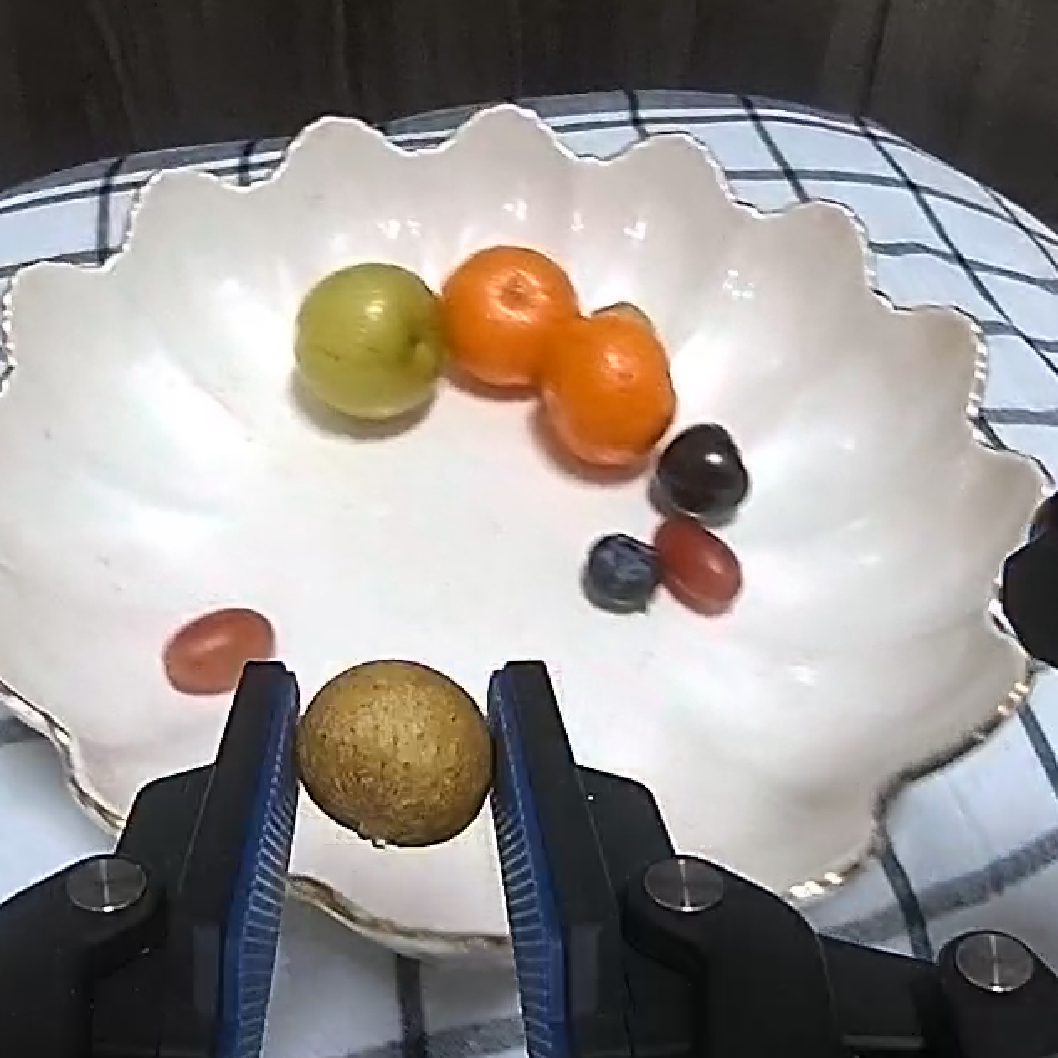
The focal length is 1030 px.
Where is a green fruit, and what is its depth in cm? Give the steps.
Pixel: (367, 340)
Edges: (370, 261), (370, 429)
Size in pixels = 429 - 261 = 168 px
Physical size: about 5.1 cm
Depth = focal length * physical size / size in pixels = 1030 * 5.1 / 168 = 31.3 cm
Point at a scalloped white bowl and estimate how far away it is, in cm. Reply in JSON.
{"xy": [71, 365], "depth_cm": 29.3}
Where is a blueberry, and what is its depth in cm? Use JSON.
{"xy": [623, 570], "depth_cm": 26.9}
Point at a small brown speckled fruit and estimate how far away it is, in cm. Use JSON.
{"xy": [397, 754], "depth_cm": 10.8}
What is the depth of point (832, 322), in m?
0.305
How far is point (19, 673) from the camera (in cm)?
20.2
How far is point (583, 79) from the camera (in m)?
0.647
